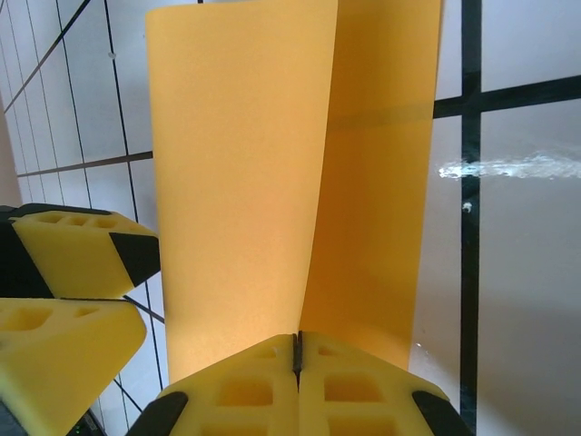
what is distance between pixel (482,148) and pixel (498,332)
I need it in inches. 1.6
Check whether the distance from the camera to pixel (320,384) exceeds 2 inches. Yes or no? yes
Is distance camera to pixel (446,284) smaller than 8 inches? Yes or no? yes
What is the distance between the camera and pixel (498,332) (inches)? 3.1
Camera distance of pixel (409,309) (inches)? 3.7
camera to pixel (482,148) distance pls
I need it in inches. 2.9
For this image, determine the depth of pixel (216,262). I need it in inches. 4.7
